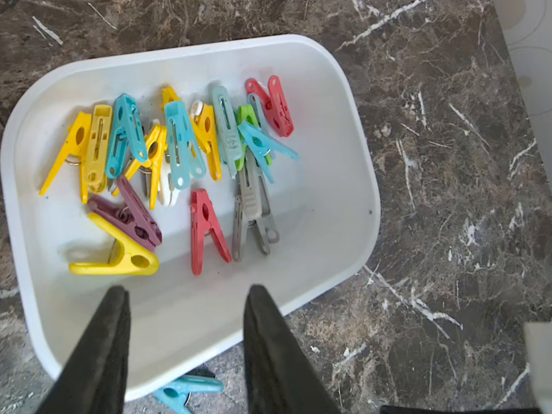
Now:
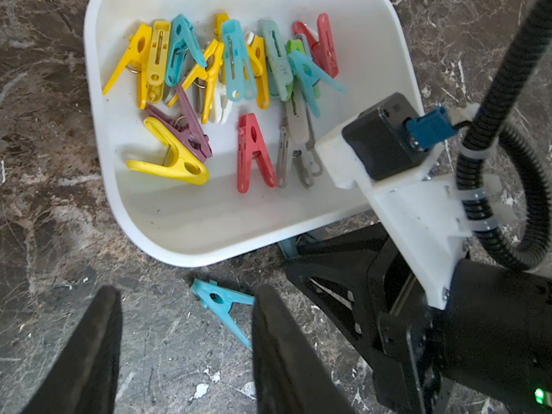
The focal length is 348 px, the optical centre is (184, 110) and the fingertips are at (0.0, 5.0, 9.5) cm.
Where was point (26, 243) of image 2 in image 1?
out of view
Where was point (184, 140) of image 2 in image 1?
[130, 231]
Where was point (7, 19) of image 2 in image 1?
out of view
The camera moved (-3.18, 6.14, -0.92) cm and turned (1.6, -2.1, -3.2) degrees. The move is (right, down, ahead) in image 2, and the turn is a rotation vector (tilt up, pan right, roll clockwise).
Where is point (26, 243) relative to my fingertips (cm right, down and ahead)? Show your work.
Match in image 1: out of view, so can't triangulate
Depth ≈ 20.6 cm
Right of the camera ≈ -9.4 cm
Down from the camera ≈ 7.4 cm
Offset = (right, down, depth) − fingertips = (-9.4, 7.4, 20.6) − (0.0, 5.0, 9.5) = (-9.4, 2.4, 11.1) cm
Between the fingers? no
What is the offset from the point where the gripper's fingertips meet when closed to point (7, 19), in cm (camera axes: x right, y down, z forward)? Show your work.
Match in image 1: out of view, so can't triangulate
Depth ≈ 22.5 cm
Right of the camera ≈ -11.5 cm
Down from the camera ≈ -5.5 cm
Offset = (right, down, depth) − fingertips = (-11.5, -5.5, 22.5) − (0.0, 5.0, 9.5) = (-11.5, -10.5, 13.0) cm
Between the fingers? no
